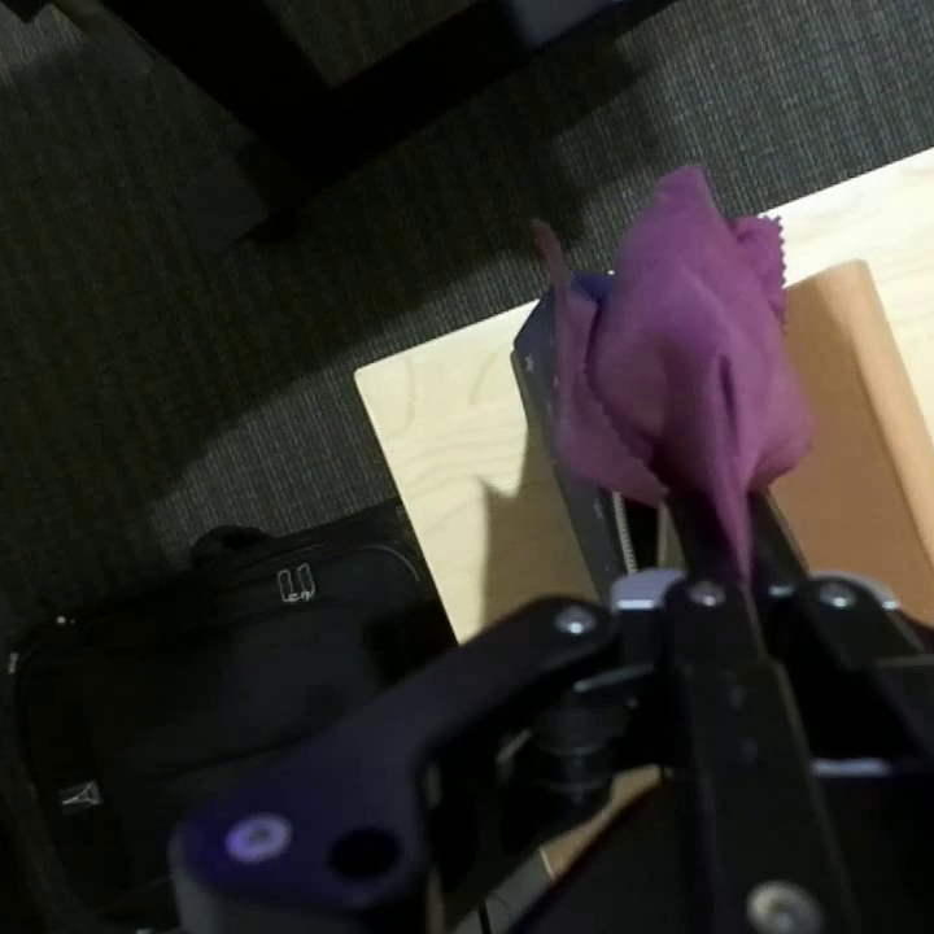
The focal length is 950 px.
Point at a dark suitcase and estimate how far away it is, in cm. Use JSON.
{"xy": [190, 676], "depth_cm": 92.8}
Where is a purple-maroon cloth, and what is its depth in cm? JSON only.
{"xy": [680, 393], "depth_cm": 15.4}
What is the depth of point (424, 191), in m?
1.12
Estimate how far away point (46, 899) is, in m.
1.17
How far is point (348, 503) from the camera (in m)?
1.15
